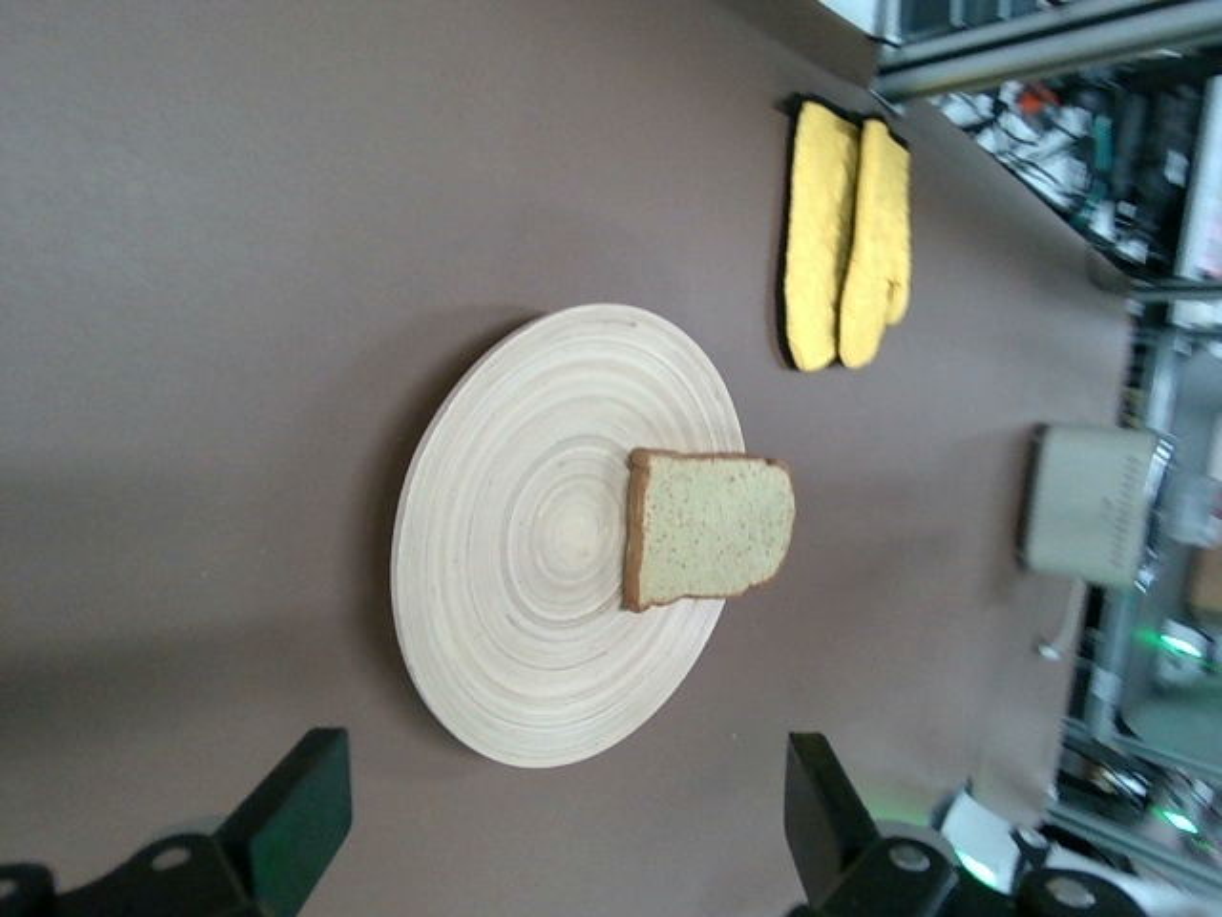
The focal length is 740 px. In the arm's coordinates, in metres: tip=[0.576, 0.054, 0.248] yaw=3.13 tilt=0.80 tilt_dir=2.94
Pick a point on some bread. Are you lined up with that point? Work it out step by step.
Bread: at (711, 516)
Where the gripper would land if lowered vertically: (200, 520)
Offset right in the image ≈ 0.321 m
Offset up in the image ≈ -0.061 m
Image right, in the arm's axes = (cos(yaw), sin(yaw)) = (cos(3.13), sin(3.13)) = (-1.000, 0.012)
Image up, in the arm's axes = (-sin(yaw), cos(yaw)) = (-0.012, -1.000)
Move = offset right × image right + offset up × image up = 0.321 × (-1.000, 0.012) + (-0.061) × (-0.012, -1.000) = (-0.320, 0.065) m
Target = tip + move = (0.576, 0.054) + (-0.320, 0.065) = (0.256, 0.119) m
Distance to move = √((-0.320)² + 0.065²) = 0.327 m
Lined up (within 0.02 m)? 0.327 ≥ 0.02, so no
